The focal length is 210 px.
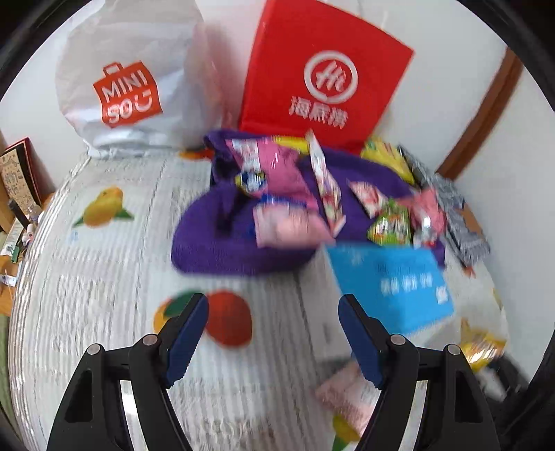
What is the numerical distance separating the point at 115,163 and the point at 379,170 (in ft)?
1.476

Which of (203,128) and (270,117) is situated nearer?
(203,128)

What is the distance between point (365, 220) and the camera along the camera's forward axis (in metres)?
0.277

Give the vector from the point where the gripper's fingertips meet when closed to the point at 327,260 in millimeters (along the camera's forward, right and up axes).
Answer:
(25, 40, 20)

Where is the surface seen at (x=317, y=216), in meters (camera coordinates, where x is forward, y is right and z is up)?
(0.210, 0.044, 0.025)

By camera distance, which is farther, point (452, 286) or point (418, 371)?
point (452, 286)

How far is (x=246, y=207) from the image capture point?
23.7cm

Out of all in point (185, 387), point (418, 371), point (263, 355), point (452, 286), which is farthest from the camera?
point (452, 286)

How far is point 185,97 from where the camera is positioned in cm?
20.4

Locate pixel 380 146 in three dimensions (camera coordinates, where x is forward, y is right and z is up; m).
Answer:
(0.390, 0.231, 0.205)

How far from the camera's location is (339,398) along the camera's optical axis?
0.133 metres

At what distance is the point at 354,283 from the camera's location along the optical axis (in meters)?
0.142

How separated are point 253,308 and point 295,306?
1.49 inches

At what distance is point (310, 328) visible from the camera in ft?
0.564

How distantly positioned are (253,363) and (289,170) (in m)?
0.186

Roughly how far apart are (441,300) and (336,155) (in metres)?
0.272

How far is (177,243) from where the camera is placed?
0.539 feet

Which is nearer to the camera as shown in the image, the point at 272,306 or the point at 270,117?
the point at 272,306

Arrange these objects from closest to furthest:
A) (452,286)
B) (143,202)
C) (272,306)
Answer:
1. (272,306)
2. (143,202)
3. (452,286)

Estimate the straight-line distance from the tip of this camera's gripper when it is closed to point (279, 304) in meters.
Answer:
0.056

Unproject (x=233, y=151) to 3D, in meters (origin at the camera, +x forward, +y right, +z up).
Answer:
(0.230, -0.046, 0.104)

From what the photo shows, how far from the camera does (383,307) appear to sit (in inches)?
5.32

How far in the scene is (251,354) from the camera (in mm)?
151

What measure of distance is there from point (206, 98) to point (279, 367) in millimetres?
320

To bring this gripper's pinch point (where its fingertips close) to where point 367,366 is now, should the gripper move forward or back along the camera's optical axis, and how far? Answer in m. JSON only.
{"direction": "back", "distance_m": 0.061}

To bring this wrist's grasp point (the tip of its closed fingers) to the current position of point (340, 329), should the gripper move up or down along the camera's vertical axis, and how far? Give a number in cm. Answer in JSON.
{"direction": "down", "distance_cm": 2.5}

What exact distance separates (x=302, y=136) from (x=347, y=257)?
0.798ft
